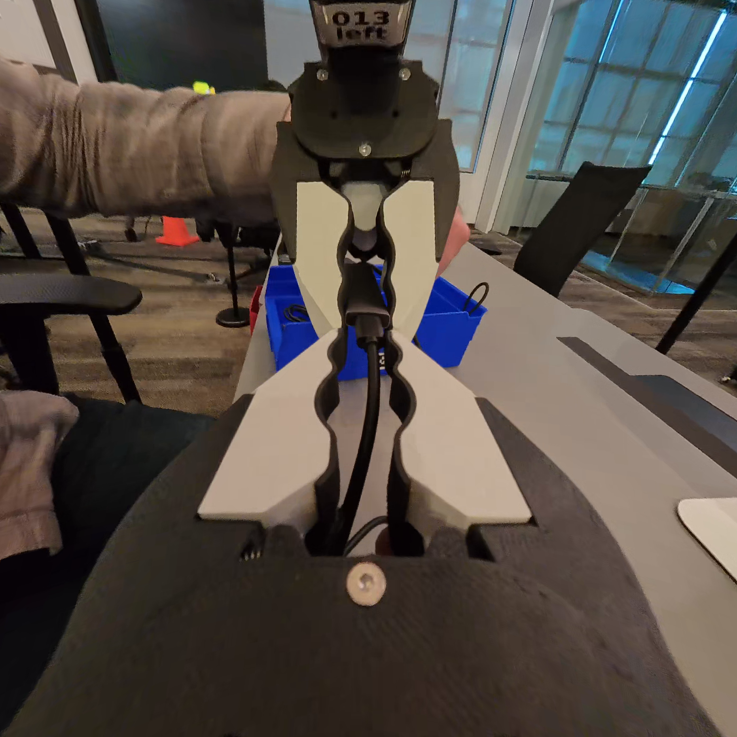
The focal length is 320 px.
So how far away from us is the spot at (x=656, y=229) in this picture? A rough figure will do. 4.14 m
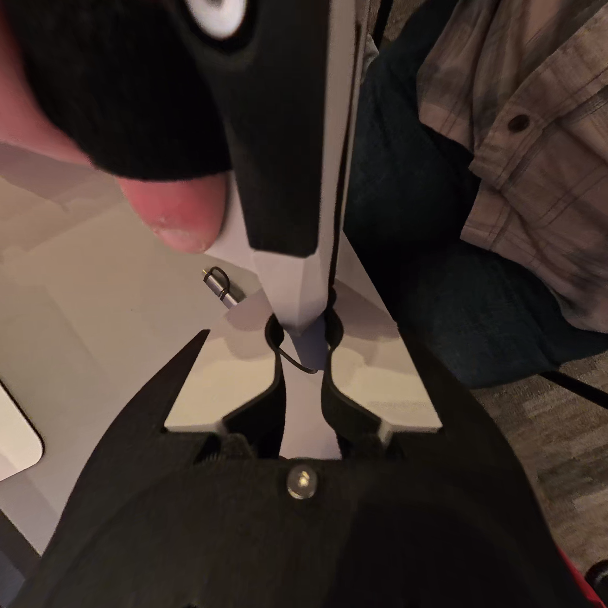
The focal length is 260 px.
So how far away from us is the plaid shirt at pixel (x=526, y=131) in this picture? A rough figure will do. 0.18 m
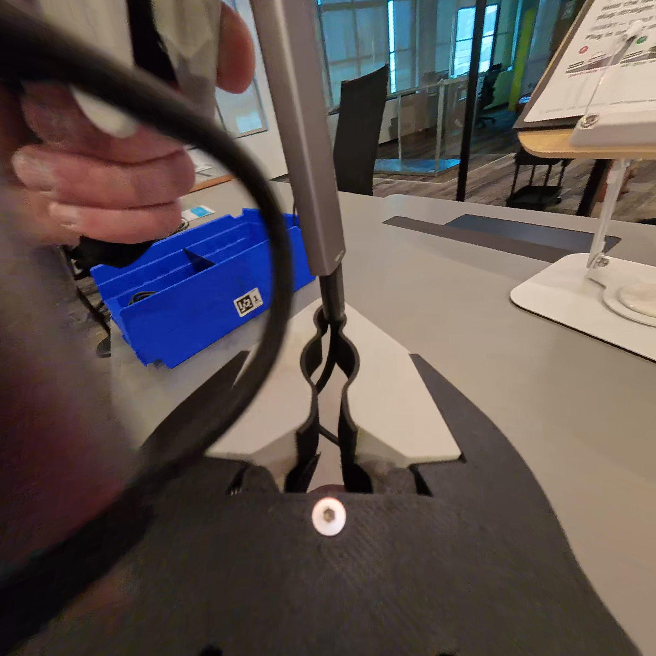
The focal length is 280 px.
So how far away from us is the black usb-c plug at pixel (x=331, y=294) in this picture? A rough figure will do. 0.10 m
